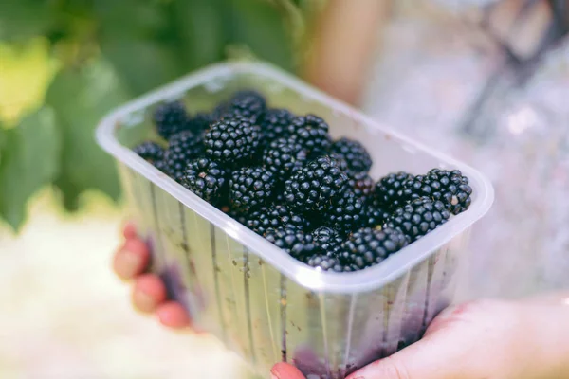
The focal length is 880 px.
From where the picture was taken, the blackberry at (x=442, y=189) is about 38.2 centimetres away.
From where the picture was taken, the container rim is about 36.2 centimetres away.
From where the picture was taken, the green leaf at (x=80, y=127) is about 47.5 centimetres away.
From where the picture was taken, pixel (x=173, y=56) is about 51.6 centimetres away.
